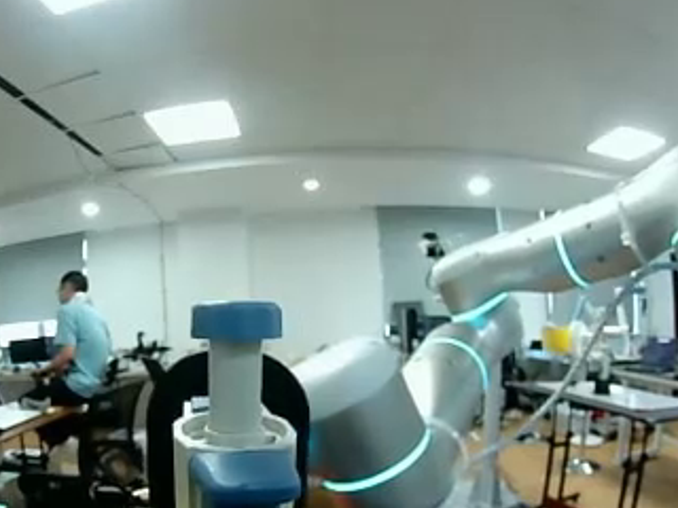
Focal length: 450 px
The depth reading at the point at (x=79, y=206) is 4.21 metres.
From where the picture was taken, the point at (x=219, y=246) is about 5.13 metres away.
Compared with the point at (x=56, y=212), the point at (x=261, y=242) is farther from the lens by 1.05 metres.
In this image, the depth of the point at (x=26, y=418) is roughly 1.63 metres.
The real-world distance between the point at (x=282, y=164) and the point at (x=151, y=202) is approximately 1.60 metres.
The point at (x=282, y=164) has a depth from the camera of 3.93 metres.
